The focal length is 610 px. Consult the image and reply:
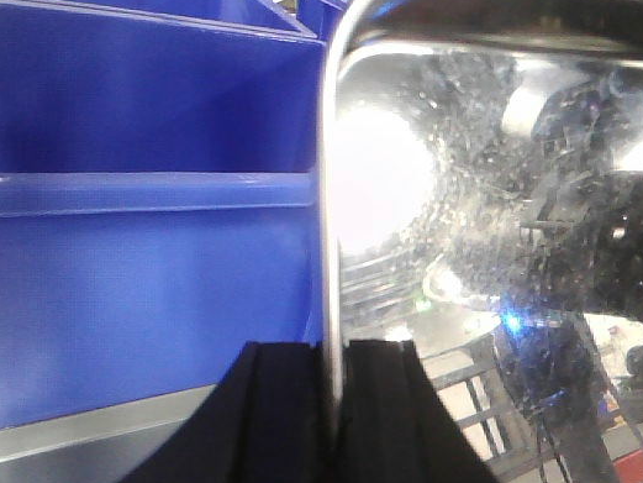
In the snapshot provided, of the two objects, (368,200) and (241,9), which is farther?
(241,9)

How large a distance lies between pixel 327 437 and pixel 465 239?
0.095 m

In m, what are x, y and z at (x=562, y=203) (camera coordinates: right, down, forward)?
(0.074, -0.012, 0.188)

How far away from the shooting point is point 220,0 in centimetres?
81.3

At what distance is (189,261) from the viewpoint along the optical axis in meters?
0.368

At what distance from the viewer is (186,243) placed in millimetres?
359

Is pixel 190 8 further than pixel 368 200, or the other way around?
pixel 190 8

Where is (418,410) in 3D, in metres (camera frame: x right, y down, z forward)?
(0.014, 0.025, 0.092)

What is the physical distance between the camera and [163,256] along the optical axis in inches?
14.06

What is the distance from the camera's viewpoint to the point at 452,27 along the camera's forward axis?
161mm

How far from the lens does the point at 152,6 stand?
797 millimetres

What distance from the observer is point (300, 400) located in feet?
0.314

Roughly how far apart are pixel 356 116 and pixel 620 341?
0.121 meters

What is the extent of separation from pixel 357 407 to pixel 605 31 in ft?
0.470

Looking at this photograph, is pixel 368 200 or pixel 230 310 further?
pixel 230 310

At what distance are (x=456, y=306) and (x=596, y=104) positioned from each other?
3.01 inches

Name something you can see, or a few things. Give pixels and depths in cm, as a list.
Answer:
- tray [495,179]: 17.6 cm

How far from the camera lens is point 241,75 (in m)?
0.564
